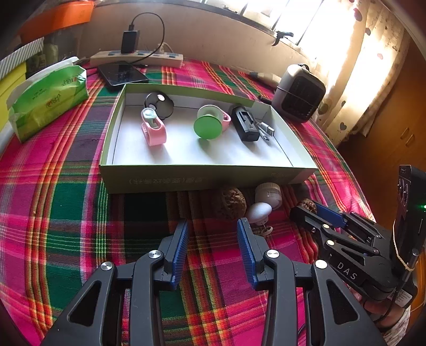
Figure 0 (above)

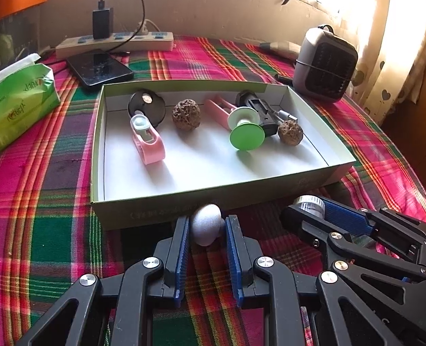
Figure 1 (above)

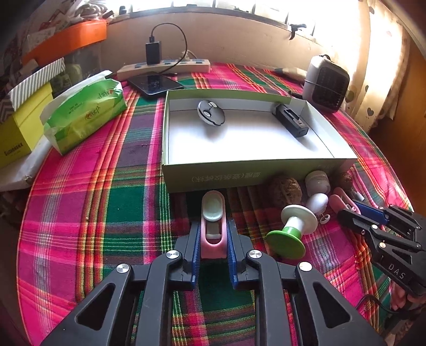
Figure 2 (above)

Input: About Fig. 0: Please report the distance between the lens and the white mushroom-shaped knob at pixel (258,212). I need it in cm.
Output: I'd say 13.9 cm.
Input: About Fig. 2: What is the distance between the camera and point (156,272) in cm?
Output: Close to 6.4 cm.
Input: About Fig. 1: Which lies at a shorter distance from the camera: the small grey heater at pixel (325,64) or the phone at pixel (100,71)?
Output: The phone is the nearer one.
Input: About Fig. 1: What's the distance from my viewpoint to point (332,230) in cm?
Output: I'd say 11.0 cm.
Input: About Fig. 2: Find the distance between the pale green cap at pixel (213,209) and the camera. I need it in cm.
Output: Close to 11.7 cm.
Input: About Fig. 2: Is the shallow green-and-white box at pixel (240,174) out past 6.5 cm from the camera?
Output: yes
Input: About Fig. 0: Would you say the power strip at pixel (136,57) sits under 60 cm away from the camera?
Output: yes
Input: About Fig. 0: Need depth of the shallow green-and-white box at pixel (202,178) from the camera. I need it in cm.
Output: The depth is 13.5 cm.
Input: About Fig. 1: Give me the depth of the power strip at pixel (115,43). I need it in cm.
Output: 31.9 cm or so.
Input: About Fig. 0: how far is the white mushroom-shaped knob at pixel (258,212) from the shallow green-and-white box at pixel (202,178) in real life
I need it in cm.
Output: Straight line: 5.7 cm.
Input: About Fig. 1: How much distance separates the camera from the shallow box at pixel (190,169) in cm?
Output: That's 17.9 cm.
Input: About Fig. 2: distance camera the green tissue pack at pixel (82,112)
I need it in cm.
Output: About 16.2 cm from the camera.
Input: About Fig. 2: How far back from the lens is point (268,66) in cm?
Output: Around 50.5 cm.
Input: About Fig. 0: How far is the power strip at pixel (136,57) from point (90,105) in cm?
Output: Roughly 22.3 cm.
